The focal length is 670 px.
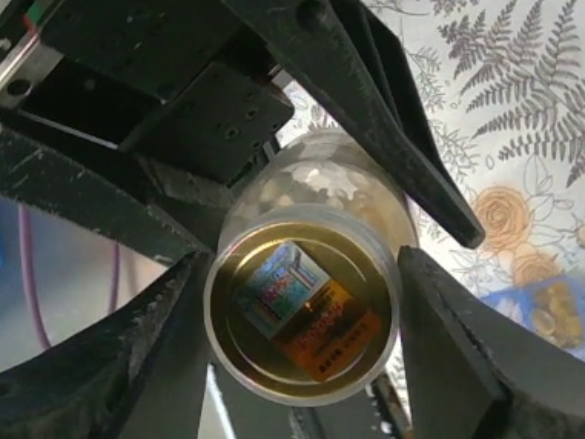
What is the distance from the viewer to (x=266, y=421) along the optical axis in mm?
483

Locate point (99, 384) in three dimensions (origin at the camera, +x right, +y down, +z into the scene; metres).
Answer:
(-0.022, 0.019, 0.077)

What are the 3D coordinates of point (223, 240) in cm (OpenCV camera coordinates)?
(-1.5, 0.4, 14.6)

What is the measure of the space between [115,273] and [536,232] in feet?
1.236

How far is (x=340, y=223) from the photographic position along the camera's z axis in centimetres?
13.2

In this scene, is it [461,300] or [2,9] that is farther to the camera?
[2,9]

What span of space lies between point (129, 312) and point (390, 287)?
53mm

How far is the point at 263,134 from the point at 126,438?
158 millimetres

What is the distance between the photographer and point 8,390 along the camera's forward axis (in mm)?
74

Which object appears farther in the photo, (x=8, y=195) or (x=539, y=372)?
(x=8, y=195)

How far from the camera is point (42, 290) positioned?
2.240 ft

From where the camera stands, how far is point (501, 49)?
41.1cm

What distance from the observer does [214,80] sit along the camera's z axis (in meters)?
0.198

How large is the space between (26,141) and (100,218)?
3.1 cm

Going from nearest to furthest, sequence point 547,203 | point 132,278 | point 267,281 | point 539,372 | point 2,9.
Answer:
point 539,372 < point 267,281 < point 2,9 < point 547,203 < point 132,278

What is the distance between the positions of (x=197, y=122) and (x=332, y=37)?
0.061 m

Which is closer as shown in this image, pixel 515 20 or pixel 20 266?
pixel 515 20

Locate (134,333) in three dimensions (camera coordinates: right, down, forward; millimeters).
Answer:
(-22, 16, 96)

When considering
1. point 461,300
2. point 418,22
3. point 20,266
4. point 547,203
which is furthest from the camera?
point 20,266

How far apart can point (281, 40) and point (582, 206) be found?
0.881ft

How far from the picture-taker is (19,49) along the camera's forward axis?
16.8cm

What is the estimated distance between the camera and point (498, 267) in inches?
15.64

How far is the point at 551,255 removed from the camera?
0.378m
